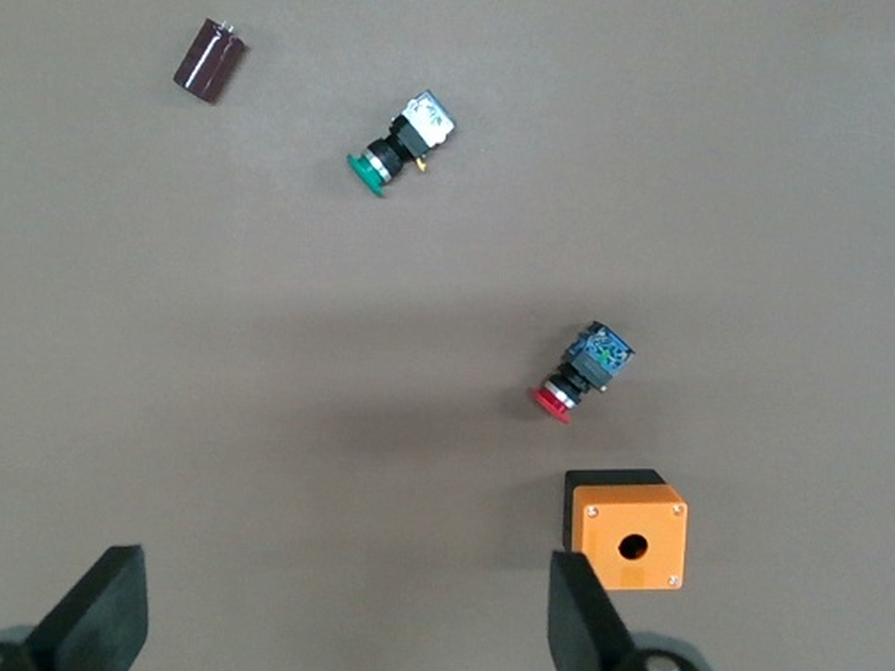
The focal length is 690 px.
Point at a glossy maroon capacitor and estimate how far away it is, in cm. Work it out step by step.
Pixel: (213, 54)
Opposite edges: (192, 93), (230, 27)
Size in pixels = sqrt((230 - 192)^2 + (93 - 27)^2) = 76 px
Physical size: about 5.4 cm
Distance = focal length * physical size / size in pixels = 690 * 5.4 / 76 = 49.0 cm
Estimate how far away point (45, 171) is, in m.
0.526
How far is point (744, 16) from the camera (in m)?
0.499
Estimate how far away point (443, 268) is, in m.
0.537
